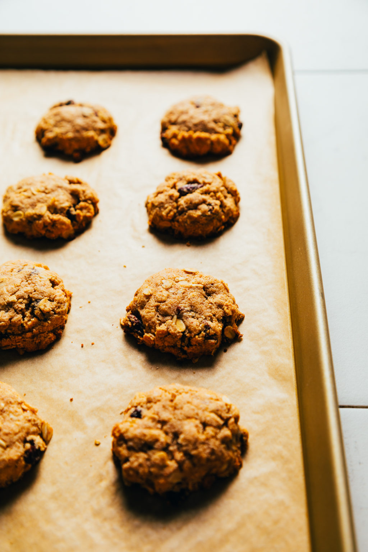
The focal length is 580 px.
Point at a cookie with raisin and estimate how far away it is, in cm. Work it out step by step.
Location: (183, 313)
Opposite edges: (127, 310), (243, 317)
Span in the image = √((243 - 127)² + (317 - 310)²) = 116 px
True span ≈ 6.3 cm
Distance from the camera = focal length · true span / span in the image = 580 · 6.3 / 116 = 31.5 cm
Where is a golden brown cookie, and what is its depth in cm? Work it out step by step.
Location: (179, 438)
Opposite edges: (112, 446), (247, 432)
Span in the image = √((247 - 112)² + (446 - 432)²) = 136 px
True span ≈ 6.3 cm
Distance from the camera = focal length · true span / span in the image = 580 · 6.3 / 136 = 26.9 cm
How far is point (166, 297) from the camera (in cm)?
31.7
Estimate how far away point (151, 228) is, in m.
0.361
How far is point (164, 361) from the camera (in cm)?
31.0
